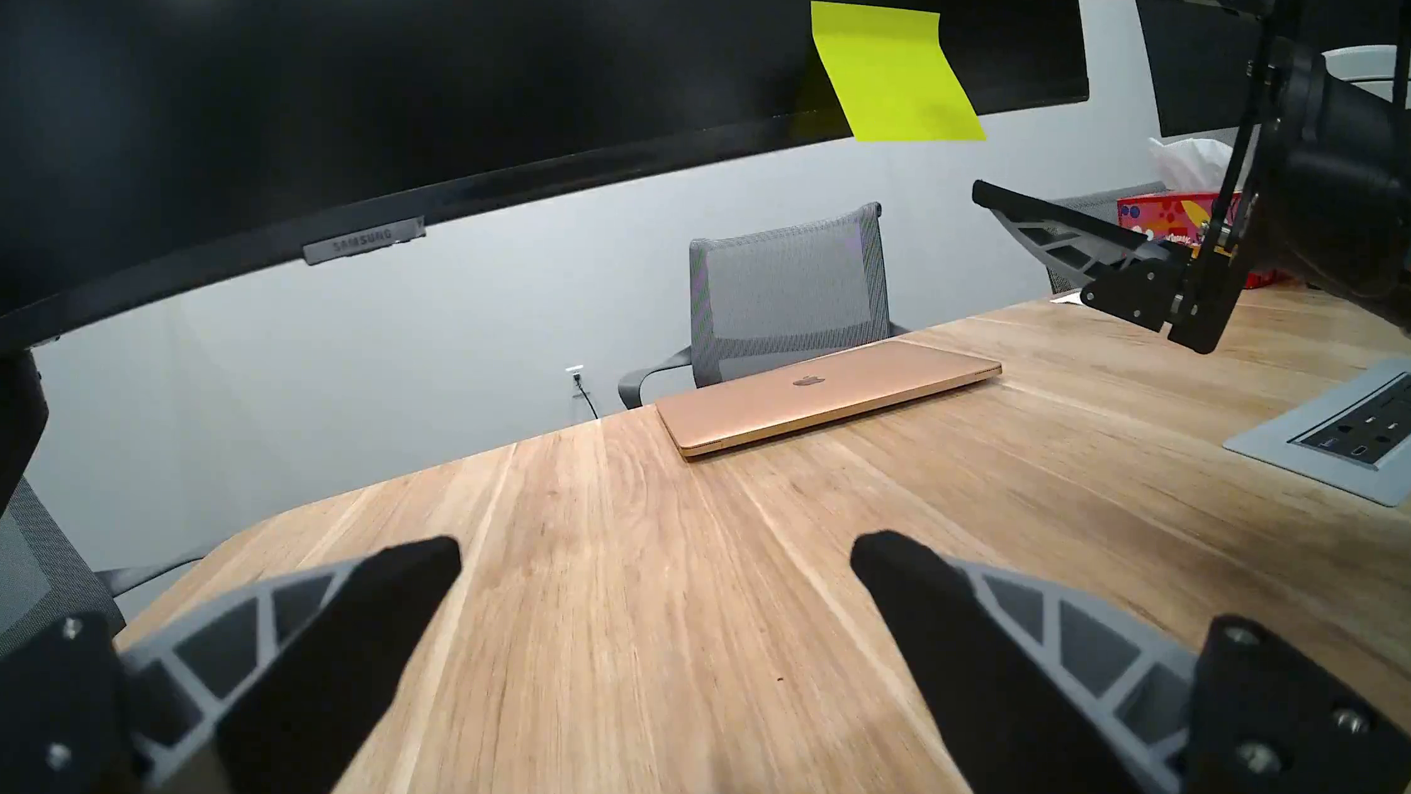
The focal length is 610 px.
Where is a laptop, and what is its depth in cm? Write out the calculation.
Pixel: (851, 382)
Opposite edges: (668, 430), (959, 353)
Size in the image = √((959 - 668)² + (430 - 353)²) = 301 px
Actual size ≈ 30.7 cm
Distance from the camera = focal length × actual size / size in the image = 610 × 30.7 / 301 = 62.2 cm
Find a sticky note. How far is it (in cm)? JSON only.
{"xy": [885, 61], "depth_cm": 27.7}
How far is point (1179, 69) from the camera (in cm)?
102.1
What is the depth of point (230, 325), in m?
2.248
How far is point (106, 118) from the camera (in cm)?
18.6
